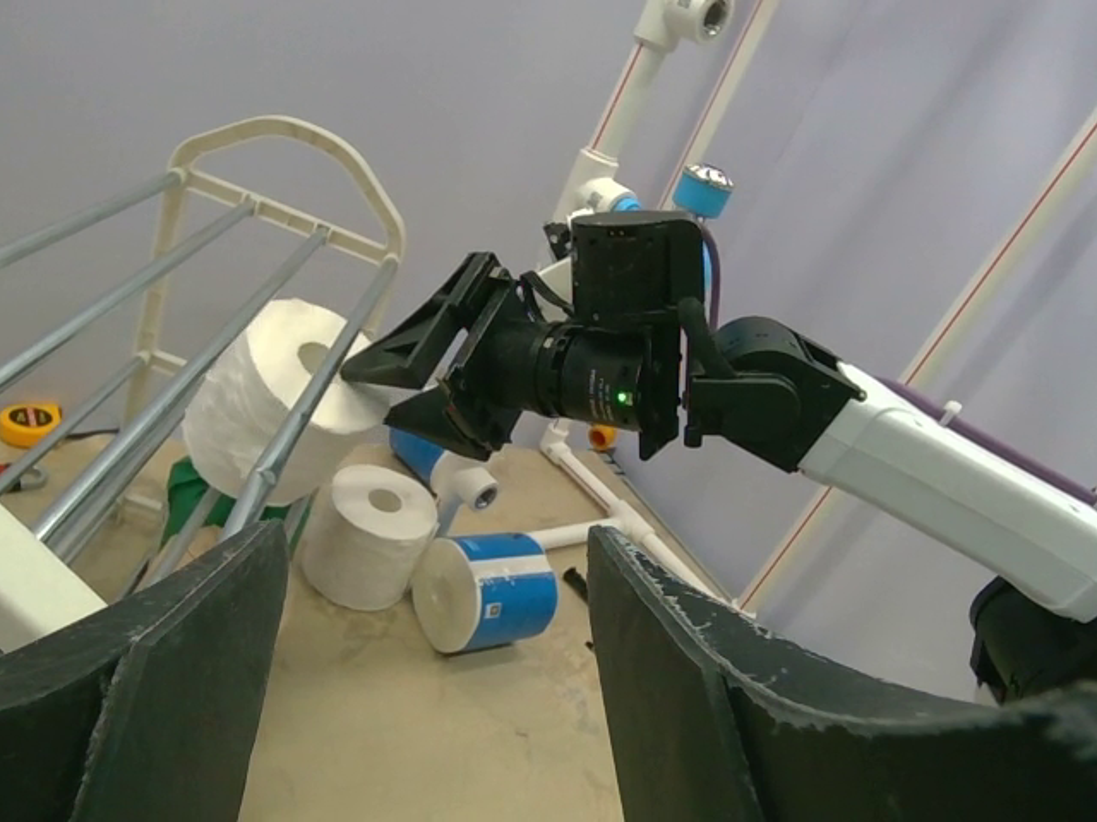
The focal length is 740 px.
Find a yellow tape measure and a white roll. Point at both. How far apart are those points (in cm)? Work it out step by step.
Yellow tape measure: pixel (26, 420), depth ≈ 75.8 cm
White roll: pixel (374, 518), depth ≈ 70.8 cm
Gap across the image ≈ 37.9 cm
Depth gap = 75.8 - 70.8 = 5.0 cm
Distance = √(gap across the image² + depth gap²) = √(37.9² + 5.0²) = 38.2 cm
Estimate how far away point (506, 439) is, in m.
0.490
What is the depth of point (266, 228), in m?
0.785
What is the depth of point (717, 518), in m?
1.118
